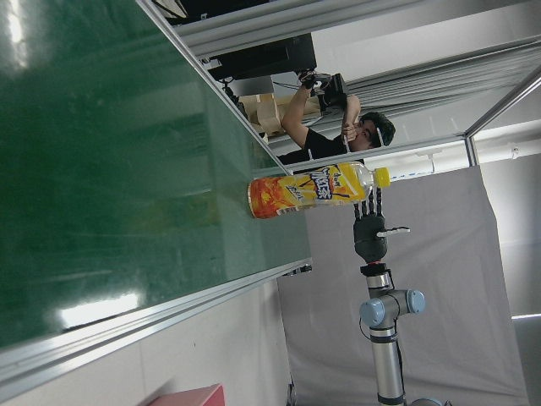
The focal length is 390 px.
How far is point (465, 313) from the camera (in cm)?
152.0
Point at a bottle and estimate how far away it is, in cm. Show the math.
Position in the image: (341, 183)
Opposite edges: (315, 170), (321, 204)
Size in pixels = sqrt((321 - 315)^2 + (204 - 170)^2) = 35 px
Actual size: about 5.8 cm
Distance = focal length * actual size / size in pixels = 390 * 5.8 / 35 = 64.6 cm
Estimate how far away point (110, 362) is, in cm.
53.8
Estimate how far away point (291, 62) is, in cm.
120.7
